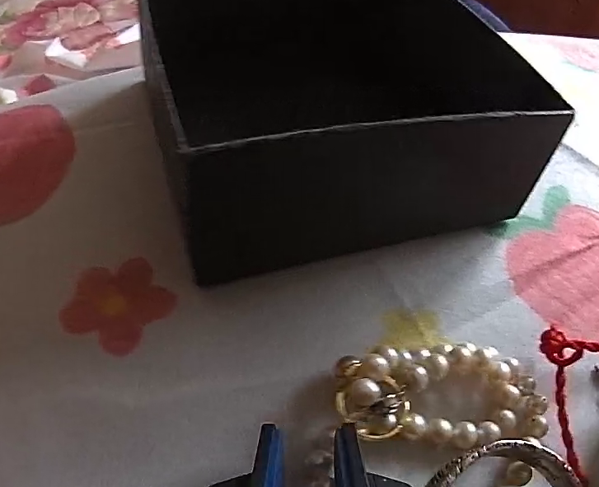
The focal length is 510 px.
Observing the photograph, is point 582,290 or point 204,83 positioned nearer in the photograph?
point 582,290

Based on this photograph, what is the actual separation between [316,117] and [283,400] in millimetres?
123

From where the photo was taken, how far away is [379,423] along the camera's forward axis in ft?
0.40

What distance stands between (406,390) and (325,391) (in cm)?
2.3

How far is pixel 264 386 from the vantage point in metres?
0.14

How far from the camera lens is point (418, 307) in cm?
15.7

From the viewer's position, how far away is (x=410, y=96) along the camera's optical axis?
22.1 centimetres

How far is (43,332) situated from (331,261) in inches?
3.73

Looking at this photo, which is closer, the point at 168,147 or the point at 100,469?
the point at 100,469

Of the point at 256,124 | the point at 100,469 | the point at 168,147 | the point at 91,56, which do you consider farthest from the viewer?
the point at 91,56

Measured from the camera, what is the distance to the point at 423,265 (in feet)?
0.55

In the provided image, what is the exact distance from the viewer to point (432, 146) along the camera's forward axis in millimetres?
135

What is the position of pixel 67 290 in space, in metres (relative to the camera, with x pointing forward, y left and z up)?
(0.149, 0.074, -0.013)

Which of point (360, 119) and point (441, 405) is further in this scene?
point (360, 119)

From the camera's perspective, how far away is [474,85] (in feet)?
0.61

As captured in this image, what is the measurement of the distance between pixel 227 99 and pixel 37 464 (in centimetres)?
16.3

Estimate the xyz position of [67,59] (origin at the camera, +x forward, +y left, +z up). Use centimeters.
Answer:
(65.7, 33.7, 28.0)

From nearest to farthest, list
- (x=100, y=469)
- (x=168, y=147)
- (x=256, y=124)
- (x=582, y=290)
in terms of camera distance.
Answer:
(x=100, y=469), (x=168, y=147), (x=582, y=290), (x=256, y=124)

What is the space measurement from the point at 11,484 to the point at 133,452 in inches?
1.46

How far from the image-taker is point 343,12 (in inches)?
8.56

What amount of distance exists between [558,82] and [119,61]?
584 millimetres

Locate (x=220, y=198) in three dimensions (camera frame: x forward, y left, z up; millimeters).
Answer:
(124, 19, 11)

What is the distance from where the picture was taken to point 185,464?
0.393 ft
